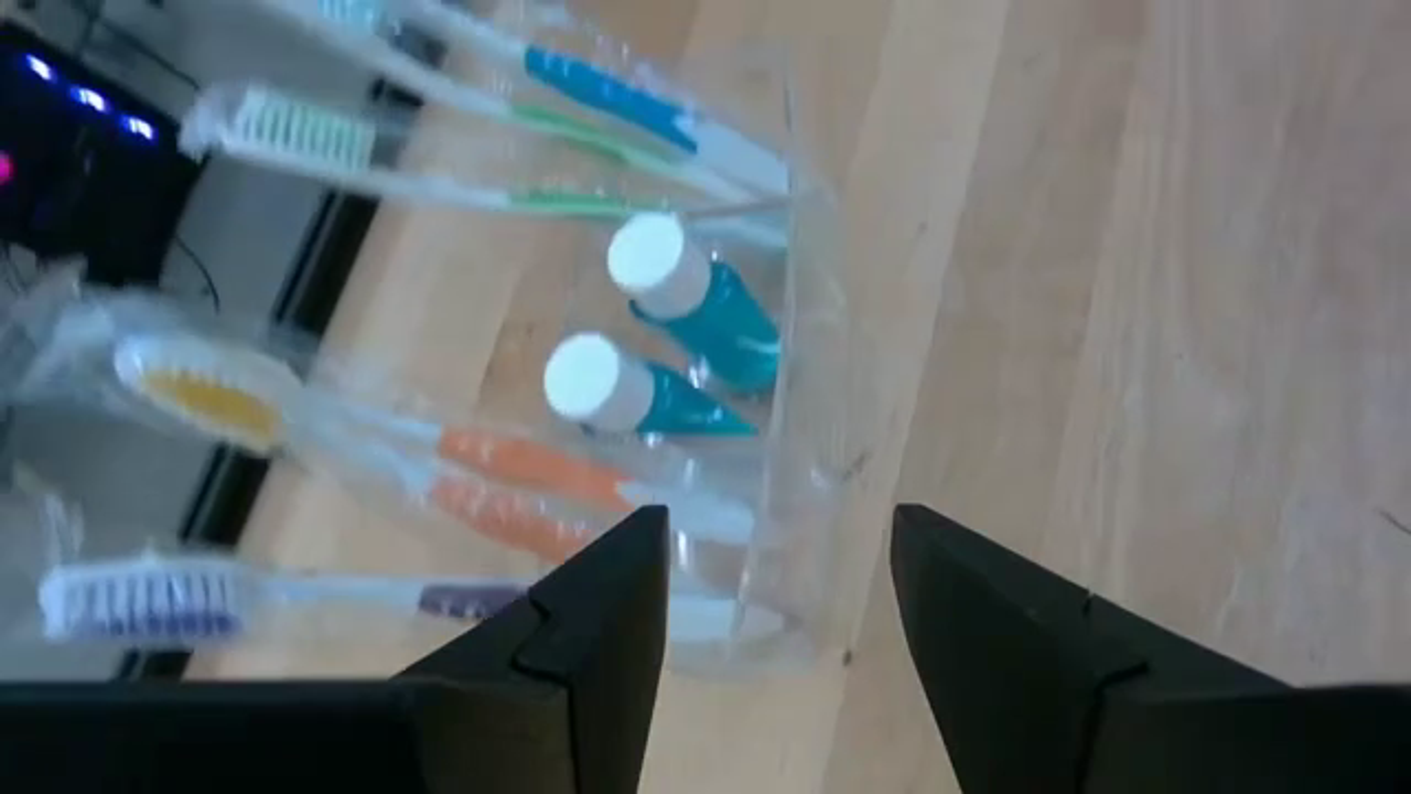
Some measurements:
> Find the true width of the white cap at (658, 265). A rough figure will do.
1 inch
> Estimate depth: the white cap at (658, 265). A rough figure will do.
7 inches
